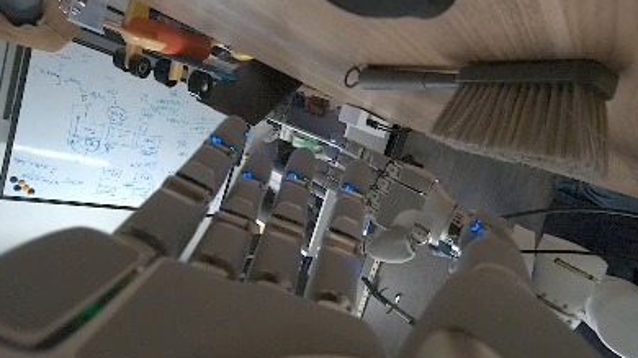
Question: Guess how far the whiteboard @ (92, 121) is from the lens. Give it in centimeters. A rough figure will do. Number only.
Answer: 196

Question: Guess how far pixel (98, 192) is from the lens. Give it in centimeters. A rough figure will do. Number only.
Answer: 208

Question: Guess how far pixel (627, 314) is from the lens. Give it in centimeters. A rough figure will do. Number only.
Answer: 37

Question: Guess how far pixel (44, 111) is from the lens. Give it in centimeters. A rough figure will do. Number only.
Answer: 184

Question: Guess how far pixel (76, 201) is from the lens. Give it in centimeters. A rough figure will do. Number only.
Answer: 203

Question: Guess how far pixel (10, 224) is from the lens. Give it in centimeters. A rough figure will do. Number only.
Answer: 205

